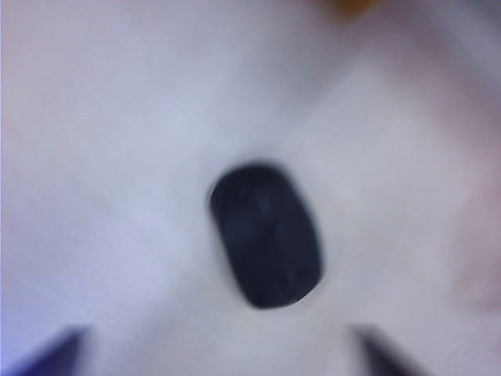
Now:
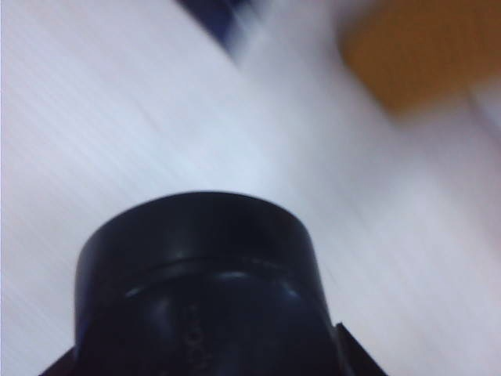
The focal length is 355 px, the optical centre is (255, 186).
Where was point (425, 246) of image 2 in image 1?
[373, 114]
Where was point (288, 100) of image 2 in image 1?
out of view
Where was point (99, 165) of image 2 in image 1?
[79, 39]
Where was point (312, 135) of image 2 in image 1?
[272, 12]
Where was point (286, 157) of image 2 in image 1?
[249, 32]
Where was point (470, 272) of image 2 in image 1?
[412, 136]
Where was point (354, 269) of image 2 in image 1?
[313, 134]
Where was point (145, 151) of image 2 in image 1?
[120, 26]
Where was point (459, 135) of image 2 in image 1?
[401, 14]
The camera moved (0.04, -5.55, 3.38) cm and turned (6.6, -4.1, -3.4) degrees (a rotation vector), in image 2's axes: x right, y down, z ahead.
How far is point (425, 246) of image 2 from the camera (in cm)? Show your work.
Same point in image 1: (373, 114)
Lens distortion: small
With the camera's turn undone = (373, 114) rotated by (-6.6, 4.1, 3.4) degrees = (403, 162)
Shift in y = 162 - 246 = -84 px
Pixels from centre = 162 - 186 = -24 px
Depth = (focal length * move down - pixels from centre * move ahead) / shift = (355 * (-5.55) - (-24) * 3.38) / (-84) = (-1970.25 - (-81.12)) / (-84) = -1889.13 / (-84) = 22.5 cm
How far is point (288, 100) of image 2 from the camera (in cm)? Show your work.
Same point in image 1: out of view, so can't triangulate
Depth ~ 21.0 cm
